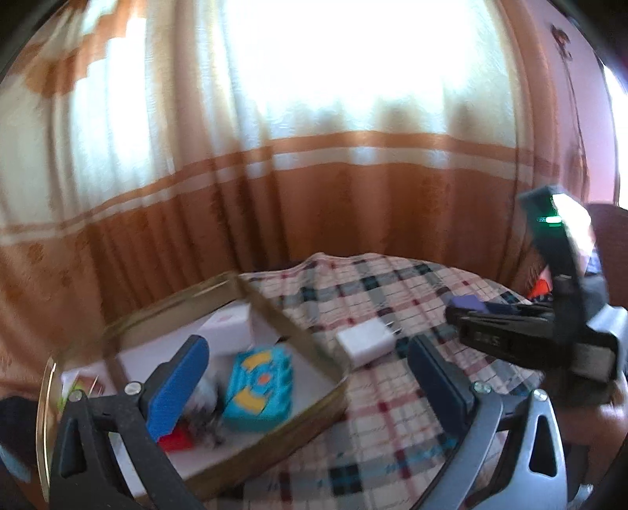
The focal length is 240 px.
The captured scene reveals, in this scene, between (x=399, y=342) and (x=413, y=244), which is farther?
(x=413, y=244)

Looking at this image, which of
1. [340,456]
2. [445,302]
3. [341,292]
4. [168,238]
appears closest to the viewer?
[340,456]

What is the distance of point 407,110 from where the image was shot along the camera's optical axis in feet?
1.208

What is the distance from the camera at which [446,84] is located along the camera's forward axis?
0.309 metres

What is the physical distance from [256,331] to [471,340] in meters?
0.202

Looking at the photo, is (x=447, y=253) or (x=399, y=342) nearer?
(x=399, y=342)

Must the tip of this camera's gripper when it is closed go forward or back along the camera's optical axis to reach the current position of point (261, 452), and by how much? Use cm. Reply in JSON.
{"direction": "back", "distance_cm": 1.9}

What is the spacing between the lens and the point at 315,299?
0.944 ft

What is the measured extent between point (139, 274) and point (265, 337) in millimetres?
866

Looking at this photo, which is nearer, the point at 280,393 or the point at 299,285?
the point at 280,393

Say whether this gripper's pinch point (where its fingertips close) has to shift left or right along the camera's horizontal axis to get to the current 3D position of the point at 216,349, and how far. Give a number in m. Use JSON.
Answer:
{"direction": "left", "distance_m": 0.071}

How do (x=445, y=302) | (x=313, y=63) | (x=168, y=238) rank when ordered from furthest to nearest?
(x=168, y=238) → (x=313, y=63) → (x=445, y=302)

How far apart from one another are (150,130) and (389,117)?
59.0 cm

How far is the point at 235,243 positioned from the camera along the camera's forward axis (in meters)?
0.597

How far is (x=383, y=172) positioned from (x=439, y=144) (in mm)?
126

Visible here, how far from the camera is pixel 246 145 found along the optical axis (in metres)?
0.455

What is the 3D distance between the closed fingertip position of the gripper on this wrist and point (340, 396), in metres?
0.058

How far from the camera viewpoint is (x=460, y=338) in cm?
13.6

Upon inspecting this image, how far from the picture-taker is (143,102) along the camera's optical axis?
0.413 metres

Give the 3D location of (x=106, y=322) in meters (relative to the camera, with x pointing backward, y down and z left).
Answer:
(-0.818, 0.253, 0.945)

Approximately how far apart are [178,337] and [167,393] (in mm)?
204

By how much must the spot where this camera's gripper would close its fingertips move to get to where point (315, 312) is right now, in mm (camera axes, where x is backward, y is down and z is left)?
(-142, 15, -10)

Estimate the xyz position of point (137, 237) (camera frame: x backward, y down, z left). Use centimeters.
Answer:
(-69.2, -11.2, 60.1)

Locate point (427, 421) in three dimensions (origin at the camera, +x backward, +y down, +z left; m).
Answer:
(-0.142, 0.118, -0.094)

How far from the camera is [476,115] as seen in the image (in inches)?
12.96

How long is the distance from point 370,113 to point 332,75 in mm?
113

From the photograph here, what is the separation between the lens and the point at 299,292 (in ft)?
0.995
